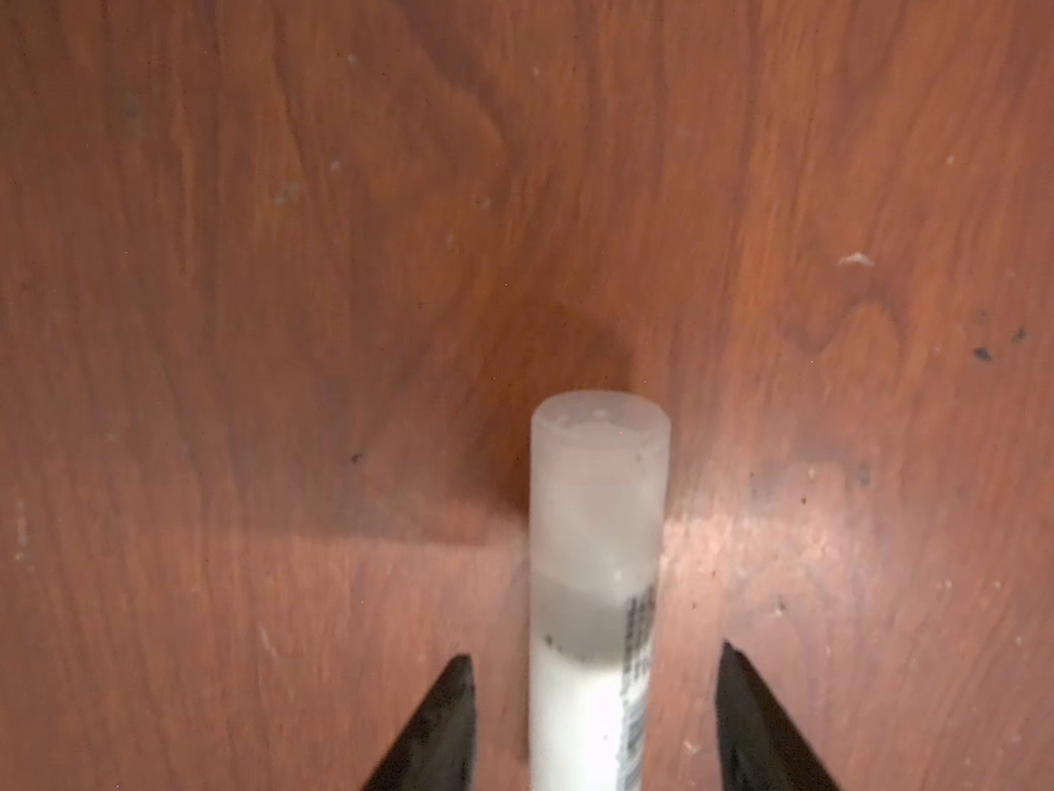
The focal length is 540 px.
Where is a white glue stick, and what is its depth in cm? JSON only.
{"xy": [600, 432], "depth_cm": 9.5}
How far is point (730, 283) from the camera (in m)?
0.11
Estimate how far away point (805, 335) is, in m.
0.11
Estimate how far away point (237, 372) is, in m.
0.10
